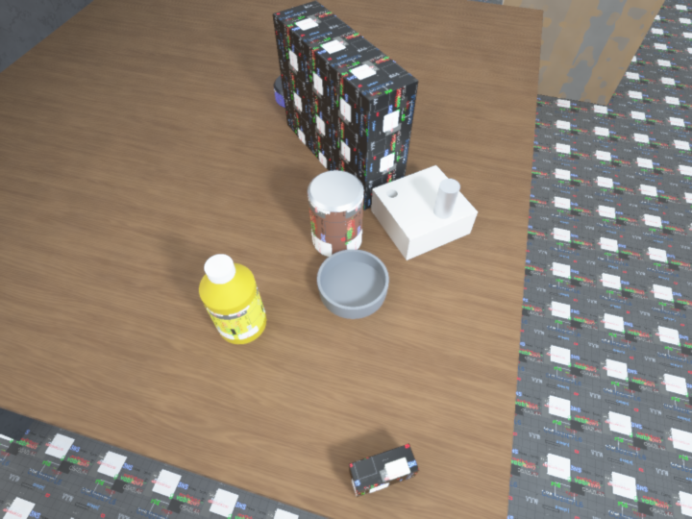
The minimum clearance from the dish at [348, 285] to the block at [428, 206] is 0.045 m.
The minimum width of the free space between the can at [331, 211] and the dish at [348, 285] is 0.005 m.
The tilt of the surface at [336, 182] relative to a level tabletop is 0°.
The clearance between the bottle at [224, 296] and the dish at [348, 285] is 0.076 m.
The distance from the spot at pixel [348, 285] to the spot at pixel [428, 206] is 0.165 m.
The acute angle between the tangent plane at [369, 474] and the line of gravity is 90°.
